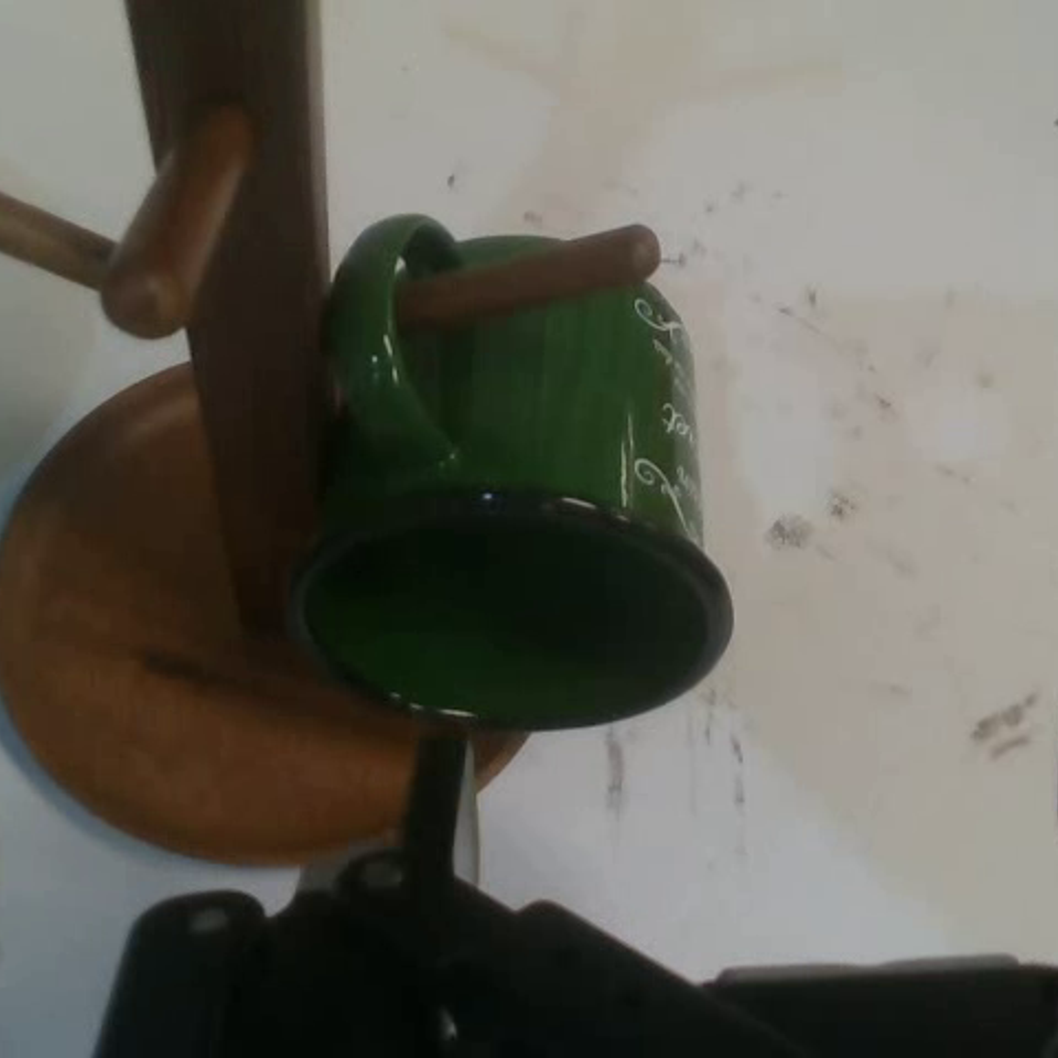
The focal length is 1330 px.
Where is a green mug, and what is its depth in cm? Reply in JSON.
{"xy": [508, 574], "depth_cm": 31.1}
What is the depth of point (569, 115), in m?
0.455
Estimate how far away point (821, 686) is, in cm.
37.3
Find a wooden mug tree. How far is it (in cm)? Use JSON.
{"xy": [159, 693], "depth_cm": 34.1}
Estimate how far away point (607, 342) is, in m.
0.267
